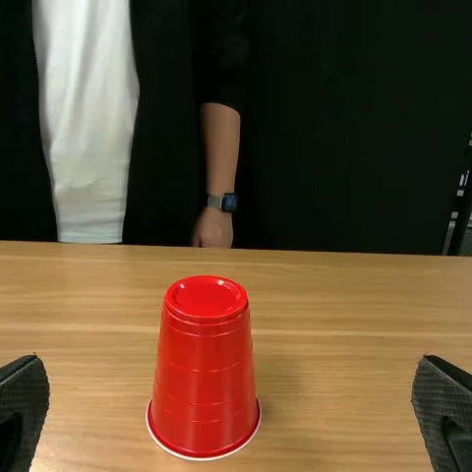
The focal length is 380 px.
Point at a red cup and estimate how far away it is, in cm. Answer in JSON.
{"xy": [203, 415], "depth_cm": 27.3}
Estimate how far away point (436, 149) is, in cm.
91.4
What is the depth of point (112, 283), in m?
0.520
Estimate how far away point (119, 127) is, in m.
0.619
